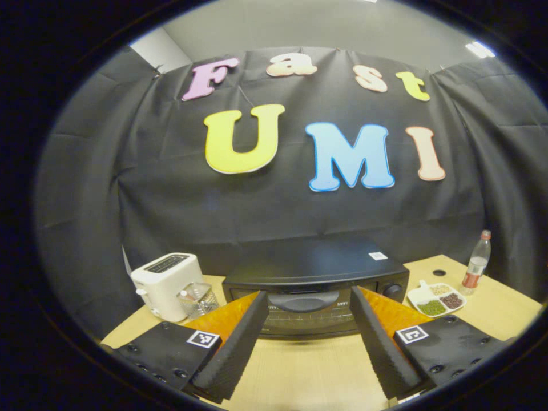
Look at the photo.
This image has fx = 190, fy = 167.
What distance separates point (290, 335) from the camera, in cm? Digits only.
30.3
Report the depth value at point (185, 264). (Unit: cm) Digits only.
50.2
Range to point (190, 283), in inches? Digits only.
19.1
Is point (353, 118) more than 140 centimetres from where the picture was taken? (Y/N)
N.
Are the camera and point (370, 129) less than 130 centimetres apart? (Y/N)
Y.
